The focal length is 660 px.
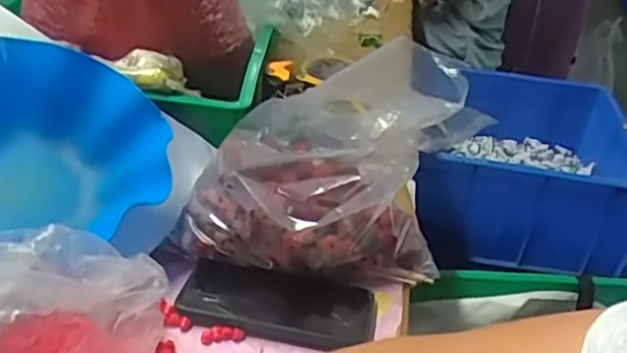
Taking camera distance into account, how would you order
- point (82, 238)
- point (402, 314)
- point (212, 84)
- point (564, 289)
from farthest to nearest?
point (564, 289), point (212, 84), point (402, 314), point (82, 238)

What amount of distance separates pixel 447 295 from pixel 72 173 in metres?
0.579

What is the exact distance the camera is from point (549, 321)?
326 millimetres

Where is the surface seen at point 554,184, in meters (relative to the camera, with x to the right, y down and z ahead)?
(0.457, 0.016, 1.247)

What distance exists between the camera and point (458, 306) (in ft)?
3.251

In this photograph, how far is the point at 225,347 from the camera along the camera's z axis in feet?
1.795

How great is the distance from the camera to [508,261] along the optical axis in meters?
1.342

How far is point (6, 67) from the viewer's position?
26.87 inches

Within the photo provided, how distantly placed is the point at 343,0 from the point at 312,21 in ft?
1.038

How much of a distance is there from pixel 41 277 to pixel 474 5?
183.2 cm

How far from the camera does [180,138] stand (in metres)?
0.723

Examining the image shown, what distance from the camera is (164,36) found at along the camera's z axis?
87.8 cm

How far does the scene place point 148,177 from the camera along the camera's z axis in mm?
620

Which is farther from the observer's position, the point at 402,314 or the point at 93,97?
the point at 93,97

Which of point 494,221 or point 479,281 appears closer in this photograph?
point 479,281

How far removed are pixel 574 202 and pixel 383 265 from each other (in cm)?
77.5

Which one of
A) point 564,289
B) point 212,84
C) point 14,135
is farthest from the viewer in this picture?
point 564,289

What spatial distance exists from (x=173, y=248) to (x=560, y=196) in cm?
88.0

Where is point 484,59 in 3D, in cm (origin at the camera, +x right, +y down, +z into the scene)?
(50.2, -34.3, 192.7)

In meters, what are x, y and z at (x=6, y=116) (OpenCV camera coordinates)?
(-0.315, -0.061, 0.673)

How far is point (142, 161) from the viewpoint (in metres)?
0.635

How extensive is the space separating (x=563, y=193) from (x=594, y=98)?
2.216ft

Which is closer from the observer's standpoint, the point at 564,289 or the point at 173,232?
the point at 173,232
